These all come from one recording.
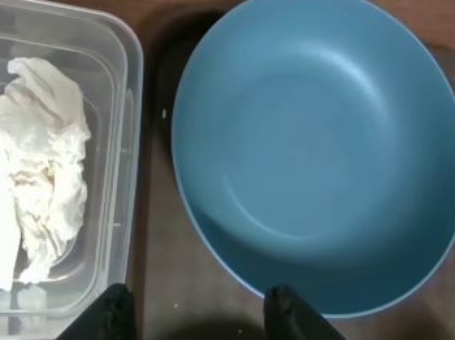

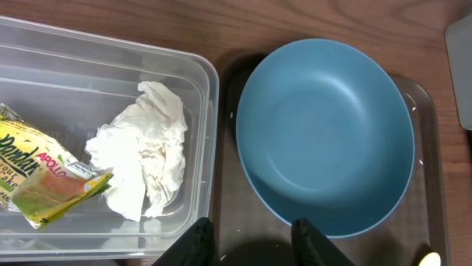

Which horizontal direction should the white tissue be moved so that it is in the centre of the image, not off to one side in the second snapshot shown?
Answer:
right
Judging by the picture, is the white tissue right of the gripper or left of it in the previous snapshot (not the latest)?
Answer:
left
